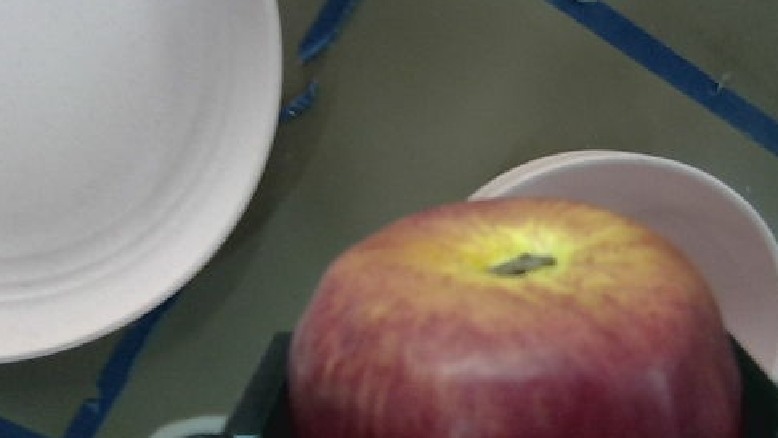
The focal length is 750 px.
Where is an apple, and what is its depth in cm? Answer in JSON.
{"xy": [514, 377], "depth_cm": 10.8}
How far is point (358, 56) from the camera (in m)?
0.246
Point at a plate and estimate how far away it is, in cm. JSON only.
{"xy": [100, 24], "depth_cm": 23.0}
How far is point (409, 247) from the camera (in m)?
0.137
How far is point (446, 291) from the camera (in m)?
0.123
